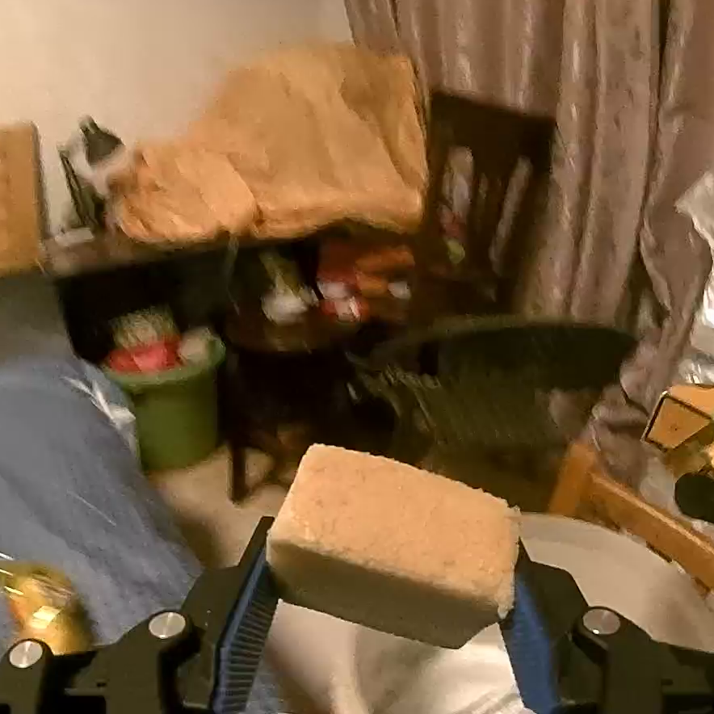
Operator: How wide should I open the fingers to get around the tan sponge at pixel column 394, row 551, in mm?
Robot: 50
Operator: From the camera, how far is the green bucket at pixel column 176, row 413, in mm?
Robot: 1155
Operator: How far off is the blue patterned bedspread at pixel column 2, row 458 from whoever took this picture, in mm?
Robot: 418
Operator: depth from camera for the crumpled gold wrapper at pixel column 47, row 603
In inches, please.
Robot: 9.1
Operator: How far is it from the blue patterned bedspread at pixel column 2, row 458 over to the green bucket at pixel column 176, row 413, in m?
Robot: 0.746
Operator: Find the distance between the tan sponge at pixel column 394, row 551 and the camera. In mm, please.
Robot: 96
